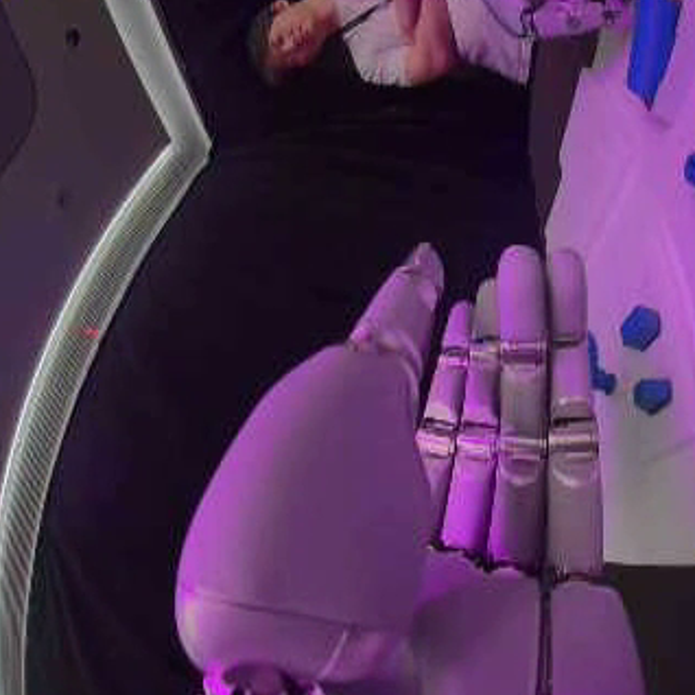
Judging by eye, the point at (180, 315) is 1180mm from the camera.
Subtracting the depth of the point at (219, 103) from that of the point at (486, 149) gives -514mm.
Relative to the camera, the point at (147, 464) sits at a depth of 928mm.
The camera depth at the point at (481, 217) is 1007mm.
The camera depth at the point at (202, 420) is 939mm.
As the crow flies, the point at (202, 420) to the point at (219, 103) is 1692mm.
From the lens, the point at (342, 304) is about 987mm away.
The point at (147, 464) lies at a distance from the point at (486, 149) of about 1735mm.
